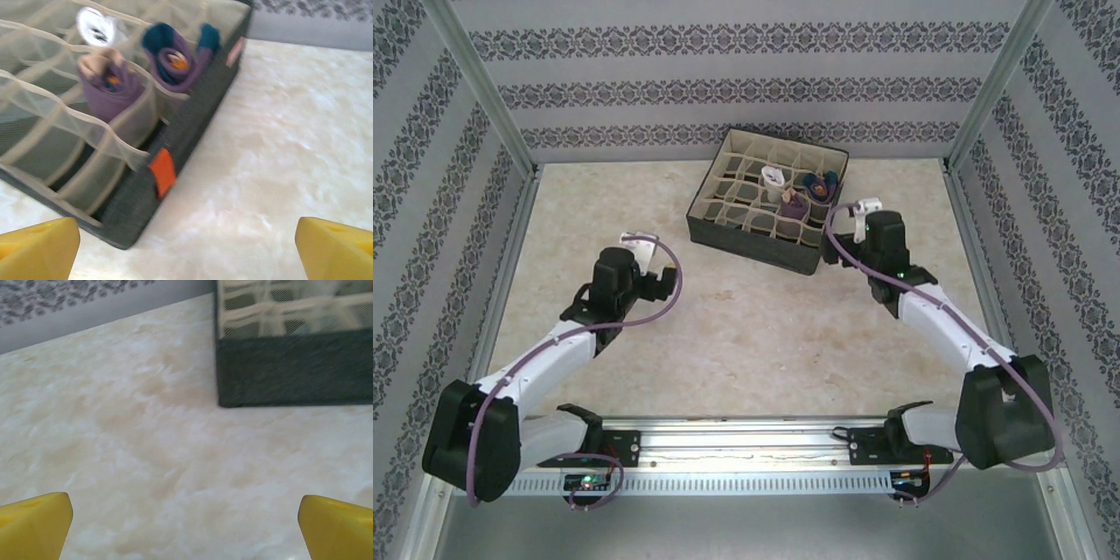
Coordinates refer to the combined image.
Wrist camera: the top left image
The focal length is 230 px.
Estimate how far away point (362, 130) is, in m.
0.321
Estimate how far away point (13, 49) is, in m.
0.304
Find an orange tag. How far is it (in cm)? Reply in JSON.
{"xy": [163, 172], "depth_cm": 20.1}
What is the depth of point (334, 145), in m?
0.308
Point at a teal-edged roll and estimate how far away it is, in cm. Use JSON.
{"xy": [177, 58], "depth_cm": 25.5}
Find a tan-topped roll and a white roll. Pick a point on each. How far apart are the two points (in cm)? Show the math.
Tan-topped roll: at (107, 81), depth: about 23.5 cm
White roll: at (96, 26), depth: about 29.3 cm
Gap in the image plane: about 9.4 cm
Depth gap = 29.3 - 23.5 = 5.8 cm
Distance = sqrt(gap in the image plane^2 + depth gap^2) = sqrt(9.4^2 + 5.8^2) = 11.0 cm
